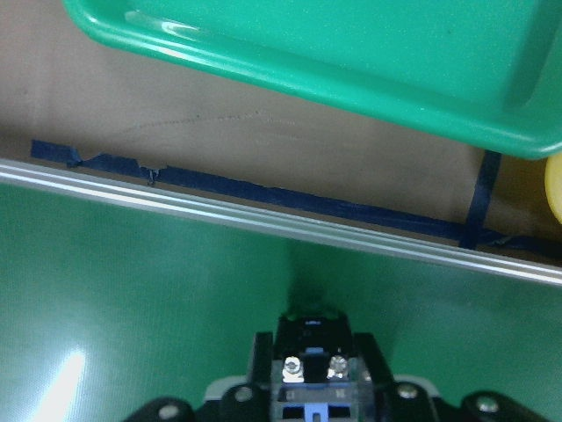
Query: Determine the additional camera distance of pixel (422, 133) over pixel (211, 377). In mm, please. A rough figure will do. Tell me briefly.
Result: Something like 41 millimetres.
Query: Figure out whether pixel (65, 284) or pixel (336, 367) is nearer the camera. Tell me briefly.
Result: Pixel (336, 367), it seems.
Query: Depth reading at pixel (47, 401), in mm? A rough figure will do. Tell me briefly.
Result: I'd say 181 millimetres.
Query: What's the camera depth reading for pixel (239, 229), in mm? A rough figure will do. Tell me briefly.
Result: I'd estimate 160 millimetres.
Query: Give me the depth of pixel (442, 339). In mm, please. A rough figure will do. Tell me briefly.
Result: It's 168 millimetres away.
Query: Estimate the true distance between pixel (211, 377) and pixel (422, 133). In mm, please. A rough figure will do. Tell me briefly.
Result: approx 159 millimetres
